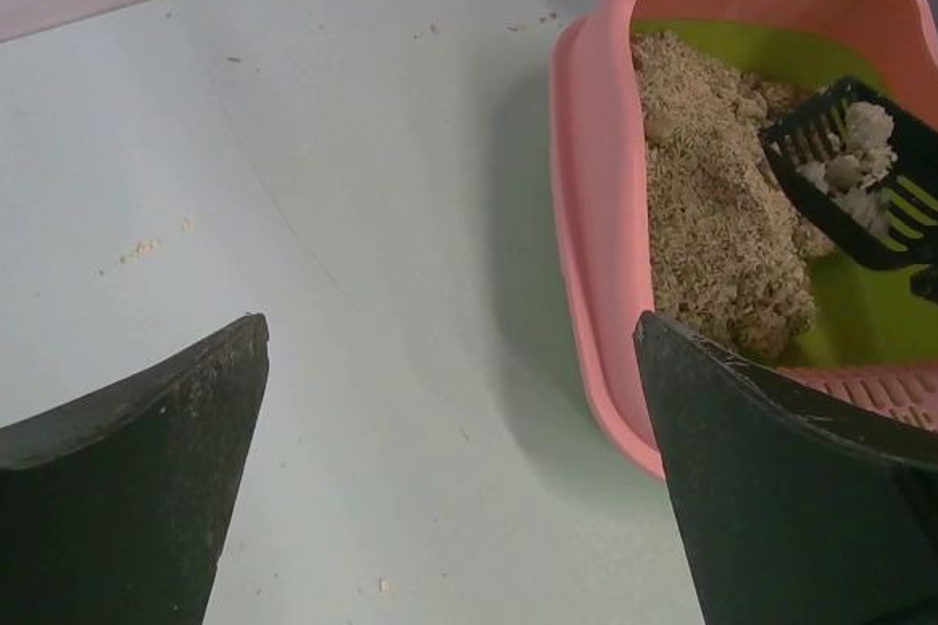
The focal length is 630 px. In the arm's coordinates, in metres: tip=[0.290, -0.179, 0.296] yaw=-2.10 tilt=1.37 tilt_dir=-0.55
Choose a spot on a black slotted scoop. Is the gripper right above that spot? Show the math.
Black slotted scoop: at (924, 186)
Spot straight below the gripper: (416, 481)
Gap right in the image ≈ 0.286 m
Gap up in the image ≈ 0.143 m
Image right, in the arm's axes = (cos(yaw), sin(yaw)) = (cos(-2.10), sin(-2.10)) = (-0.505, -0.863)
Image up, in the arm's axes = (-sin(yaw), cos(yaw)) = (0.863, -0.505)
Move = gap right × image right + gap up × image up = 0.286 × (-0.505, -0.863) + 0.143 × (0.863, -0.505) = (-0.021, -0.319) m
Goal = tip + move = (0.290, -0.179) + (-0.021, -0.319) = (0.269, -0.498) m
Distance to move = √((-0.021)² + (-0.319)²) = 0.320 m
Lined up (within 0.02 m)? 0.320 ≥ 0.02, so no
